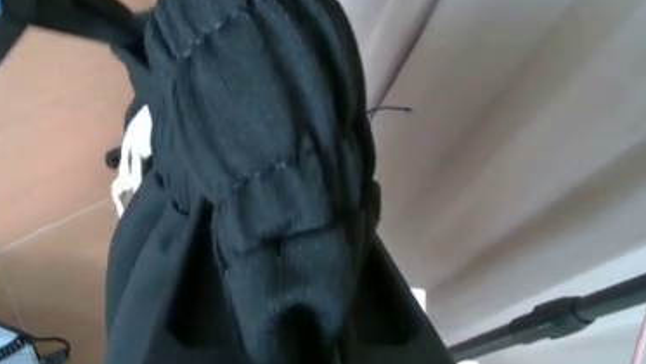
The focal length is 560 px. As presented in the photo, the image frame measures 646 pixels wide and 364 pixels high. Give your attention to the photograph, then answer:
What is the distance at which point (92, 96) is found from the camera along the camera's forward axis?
1.443 m

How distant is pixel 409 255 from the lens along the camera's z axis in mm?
1334

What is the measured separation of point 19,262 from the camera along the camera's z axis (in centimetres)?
119.8

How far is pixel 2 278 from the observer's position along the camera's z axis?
1169 mm

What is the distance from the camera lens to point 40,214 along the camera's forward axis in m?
1.264

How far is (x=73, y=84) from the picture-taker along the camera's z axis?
4.732 ft

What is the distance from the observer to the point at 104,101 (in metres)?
1.449

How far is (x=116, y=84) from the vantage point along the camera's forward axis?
4.839 feet

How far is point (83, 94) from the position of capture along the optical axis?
1438 millimetres
